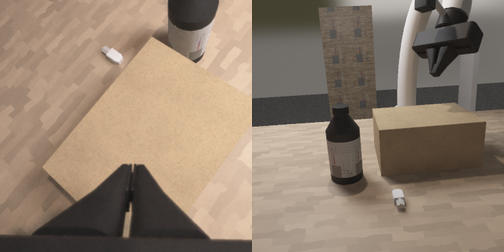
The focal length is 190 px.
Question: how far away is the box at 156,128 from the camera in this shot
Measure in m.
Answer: 0.209

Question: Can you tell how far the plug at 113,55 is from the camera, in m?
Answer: 0.340

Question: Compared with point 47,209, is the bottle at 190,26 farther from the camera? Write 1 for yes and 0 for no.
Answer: 0

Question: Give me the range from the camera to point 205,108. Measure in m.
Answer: 0.201

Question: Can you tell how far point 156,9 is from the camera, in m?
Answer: 0.358

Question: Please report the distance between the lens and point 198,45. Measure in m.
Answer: 0.268

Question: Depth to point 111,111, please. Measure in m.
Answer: 0.226

